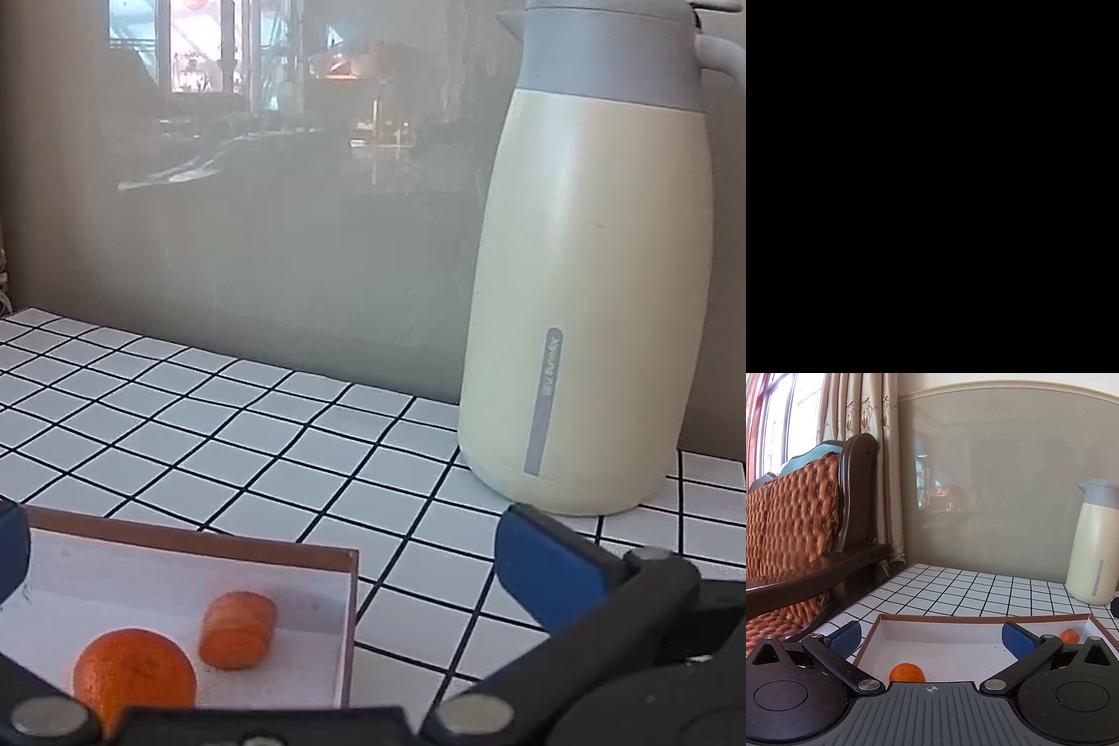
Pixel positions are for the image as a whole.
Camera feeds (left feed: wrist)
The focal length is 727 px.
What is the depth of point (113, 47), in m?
0.58
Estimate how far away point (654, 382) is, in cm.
32.6
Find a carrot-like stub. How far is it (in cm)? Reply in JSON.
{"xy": [239, 632], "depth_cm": 25.4}
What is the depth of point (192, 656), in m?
0.26
